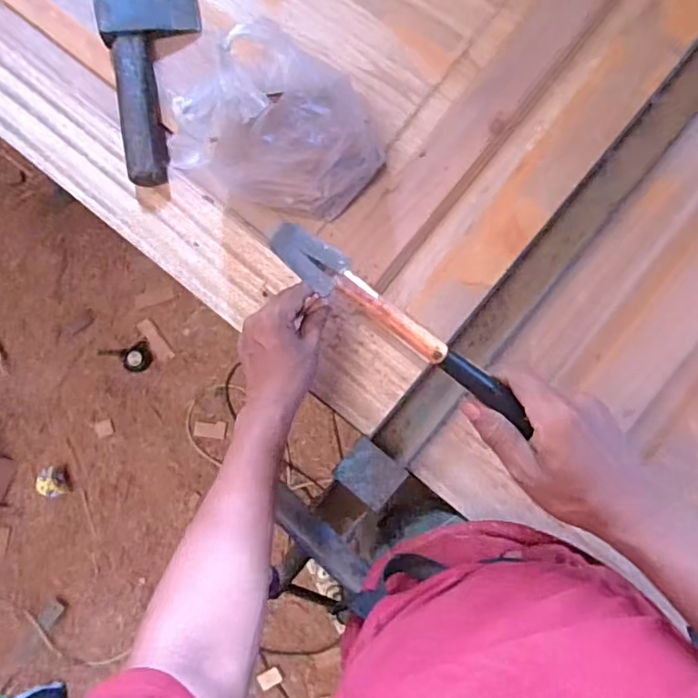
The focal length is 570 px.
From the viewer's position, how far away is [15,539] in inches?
62.58

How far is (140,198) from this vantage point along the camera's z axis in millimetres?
680

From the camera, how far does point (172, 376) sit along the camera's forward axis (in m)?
1.55

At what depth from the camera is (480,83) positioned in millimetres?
661

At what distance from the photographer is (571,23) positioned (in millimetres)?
668

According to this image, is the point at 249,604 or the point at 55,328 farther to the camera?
the point at 55,328

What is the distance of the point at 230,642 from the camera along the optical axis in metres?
0.38

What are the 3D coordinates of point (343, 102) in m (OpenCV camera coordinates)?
(-0.005, -0.247, 0.568)

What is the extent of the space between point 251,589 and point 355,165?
427 mm

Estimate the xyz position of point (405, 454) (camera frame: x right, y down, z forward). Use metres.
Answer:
(0.060, 0.112, 0.610)

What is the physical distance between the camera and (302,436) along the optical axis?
1.49m

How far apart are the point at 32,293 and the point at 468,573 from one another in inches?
57.89

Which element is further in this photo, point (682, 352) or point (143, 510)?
point (143, 510)

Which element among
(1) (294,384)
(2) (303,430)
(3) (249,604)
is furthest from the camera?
(2) (303,430)

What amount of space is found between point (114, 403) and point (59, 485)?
0.25 metres

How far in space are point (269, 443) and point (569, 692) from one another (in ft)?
0.97

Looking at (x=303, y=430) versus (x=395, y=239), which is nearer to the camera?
(x=395, y=239)

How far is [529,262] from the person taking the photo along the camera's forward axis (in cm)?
62.5

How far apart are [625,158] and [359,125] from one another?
0.971ft

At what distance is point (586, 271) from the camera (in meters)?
0.63

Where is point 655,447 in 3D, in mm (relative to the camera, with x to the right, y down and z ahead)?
(325, 105, 611)

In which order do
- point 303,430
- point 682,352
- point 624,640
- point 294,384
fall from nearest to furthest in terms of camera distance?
point 624,640, point 294,384, point 682,352, point 303,430

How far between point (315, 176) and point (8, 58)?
0.47 meters
